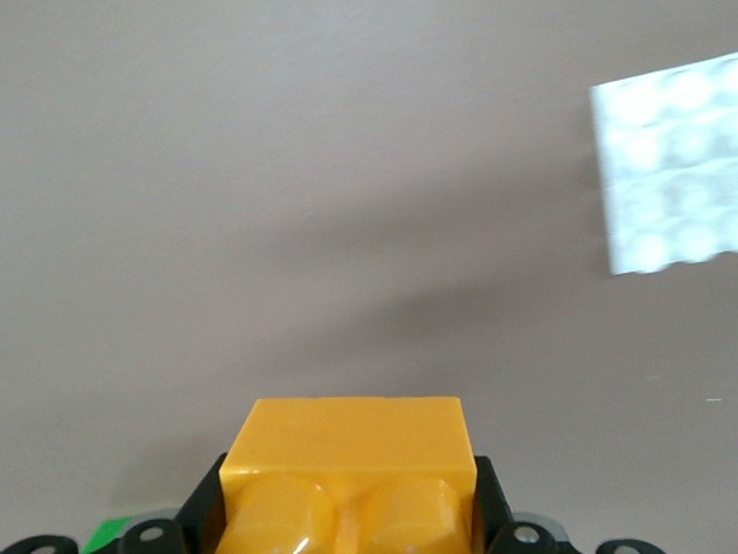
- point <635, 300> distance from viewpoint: 37 centimeters
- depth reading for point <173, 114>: 34 centimeters
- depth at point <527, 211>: 36 centimeters
